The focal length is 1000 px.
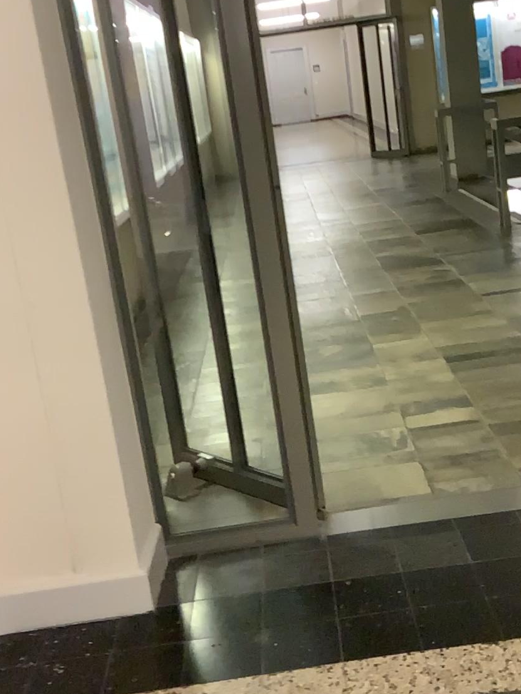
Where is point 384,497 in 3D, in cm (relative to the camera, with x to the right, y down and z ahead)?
(42, 50, 337)

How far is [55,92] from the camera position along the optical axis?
256 cm

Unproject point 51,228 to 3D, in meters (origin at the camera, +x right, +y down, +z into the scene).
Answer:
(-0.54, -0.31, 2.61)

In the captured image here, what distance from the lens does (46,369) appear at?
273 centimetres

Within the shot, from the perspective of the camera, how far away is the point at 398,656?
8.09 ft

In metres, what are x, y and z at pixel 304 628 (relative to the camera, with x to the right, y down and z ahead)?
(0.12, 0.74, 2.65)

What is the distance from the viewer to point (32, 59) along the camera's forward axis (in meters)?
2.51

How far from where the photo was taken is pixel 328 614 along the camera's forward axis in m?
2.71

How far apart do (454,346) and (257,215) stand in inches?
88.6

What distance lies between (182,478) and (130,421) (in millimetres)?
897

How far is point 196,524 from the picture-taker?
3354 millimetres

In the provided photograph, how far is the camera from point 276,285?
303 centimetres

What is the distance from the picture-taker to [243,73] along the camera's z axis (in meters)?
2.82

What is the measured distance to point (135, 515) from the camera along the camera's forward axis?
9.33 ft
